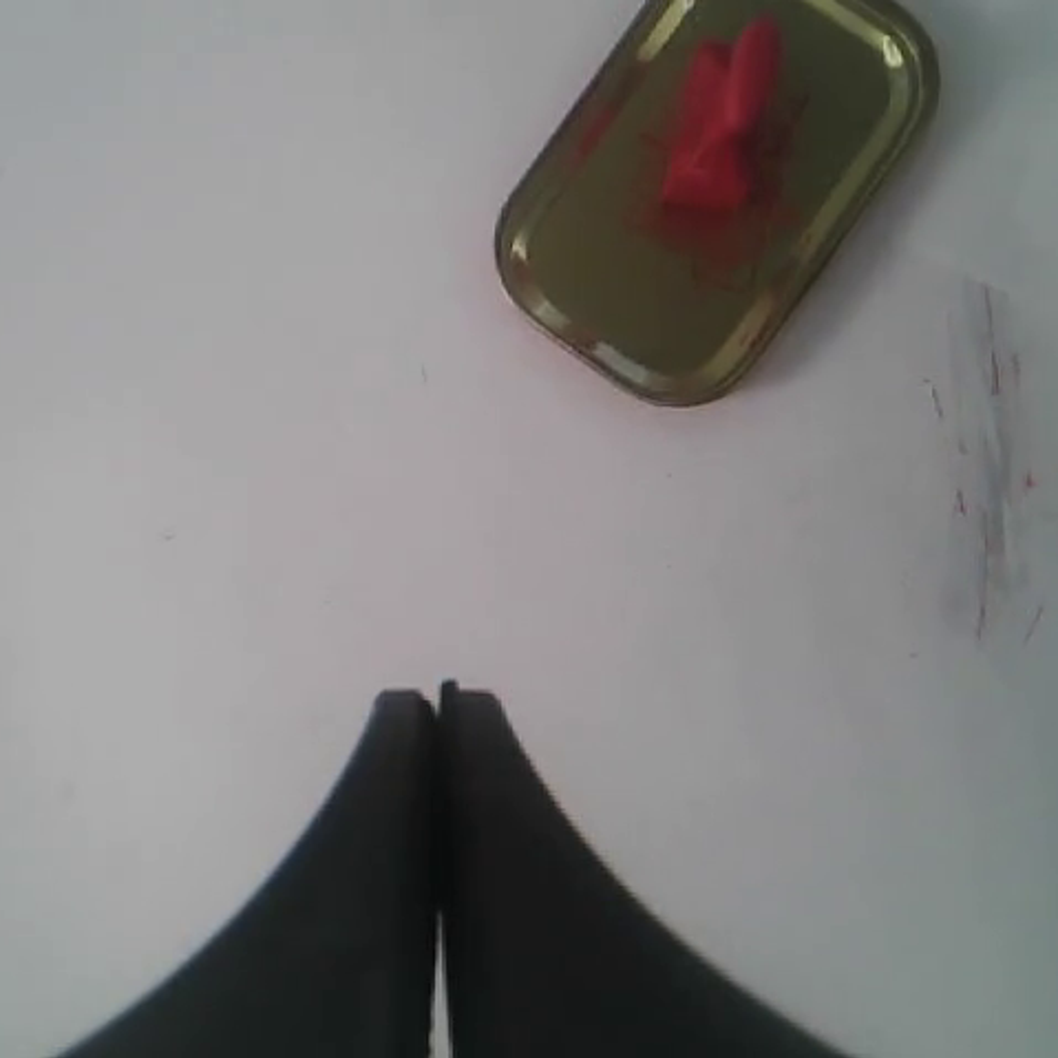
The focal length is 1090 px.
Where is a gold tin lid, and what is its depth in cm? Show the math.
Position in the image: (668, 297)
Edges: (595, 80), (833, 248)
Size in the image = sqrt((833 - 595)**2 + (248 - 80)**2) = 291 px
Real size ~ 8.4 cm
Depth = focal length * real size / size in the image = 1090 * 8.4 / 291 = 31.5 cm
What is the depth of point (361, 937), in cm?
7.2
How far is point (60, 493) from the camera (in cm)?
31.7
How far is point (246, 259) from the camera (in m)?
0.32
